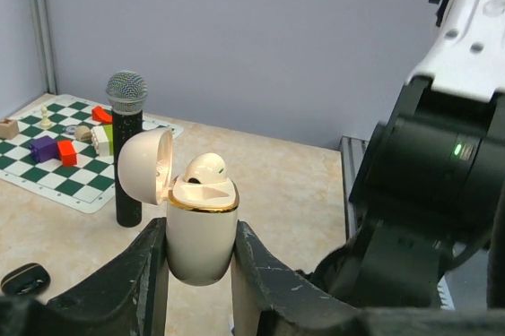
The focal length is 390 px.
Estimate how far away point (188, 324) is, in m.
0.46
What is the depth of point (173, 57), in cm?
87.0
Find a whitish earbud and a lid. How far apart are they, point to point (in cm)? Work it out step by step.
Whitish earbud: pixel (206, 169), depth ≈ 12.0 cm
Lid: pixel (145, 156), depth ≈ 11.2 cm
Offset across the image ≈ 1.8 cm
Depth offset = 12.0 − 11.2 = 0.8 cm
Straight-line distance = √(offset across the image² + depth offset²) = √(1.8² + 0.8²) = 2.0 cm
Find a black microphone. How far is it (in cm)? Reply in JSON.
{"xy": [126, 86], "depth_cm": 46.3}
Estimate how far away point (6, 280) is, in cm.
46.1
